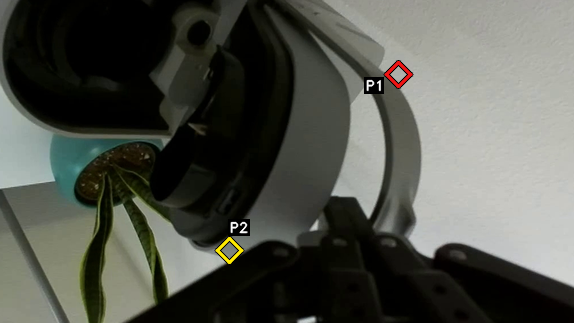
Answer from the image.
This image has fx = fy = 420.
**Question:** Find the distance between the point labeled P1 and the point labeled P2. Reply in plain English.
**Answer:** ~51.2 cm

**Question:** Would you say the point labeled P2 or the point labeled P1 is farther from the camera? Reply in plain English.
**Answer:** The point labeled P1, by depth.

